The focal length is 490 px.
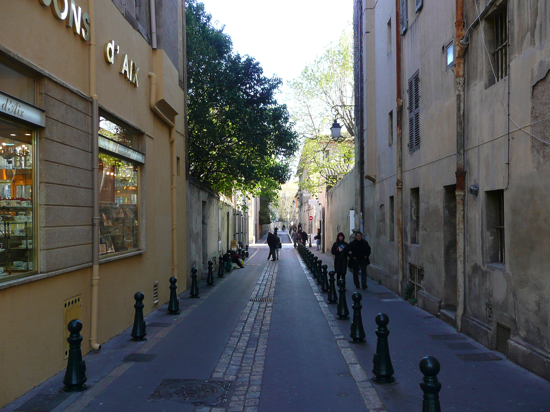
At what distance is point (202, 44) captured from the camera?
19931 mm

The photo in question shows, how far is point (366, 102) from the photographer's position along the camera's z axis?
19.3 metres

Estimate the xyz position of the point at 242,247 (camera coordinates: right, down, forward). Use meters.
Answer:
(-2.06, 2.65, 31.52)

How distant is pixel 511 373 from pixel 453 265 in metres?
3.84

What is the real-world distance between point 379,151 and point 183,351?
1150cm

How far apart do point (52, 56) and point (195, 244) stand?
1052 centimetres

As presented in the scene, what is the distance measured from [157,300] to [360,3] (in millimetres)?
15235

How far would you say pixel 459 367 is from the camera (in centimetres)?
666

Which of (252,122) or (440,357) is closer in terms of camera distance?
(440,357)

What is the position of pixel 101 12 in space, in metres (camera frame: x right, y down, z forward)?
(-2.85, -3.17, 8.13)

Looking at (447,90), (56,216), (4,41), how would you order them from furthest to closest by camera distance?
(447,90), (56,216), (4,41)

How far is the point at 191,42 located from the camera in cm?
1973

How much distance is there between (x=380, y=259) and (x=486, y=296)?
8955mm

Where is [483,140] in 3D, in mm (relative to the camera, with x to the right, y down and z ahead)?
(3372, -1057, 7937)

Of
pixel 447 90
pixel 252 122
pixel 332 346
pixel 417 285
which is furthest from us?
pixel 252 122

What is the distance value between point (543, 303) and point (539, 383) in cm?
95

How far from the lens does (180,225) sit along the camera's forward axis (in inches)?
555

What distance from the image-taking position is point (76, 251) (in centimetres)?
712

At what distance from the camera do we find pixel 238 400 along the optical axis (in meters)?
5.66

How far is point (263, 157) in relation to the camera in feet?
73.0

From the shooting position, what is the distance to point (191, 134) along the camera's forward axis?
66.6 feet

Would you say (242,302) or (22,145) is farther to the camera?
(242,302)

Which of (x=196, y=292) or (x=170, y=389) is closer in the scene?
(x=170, y=389)
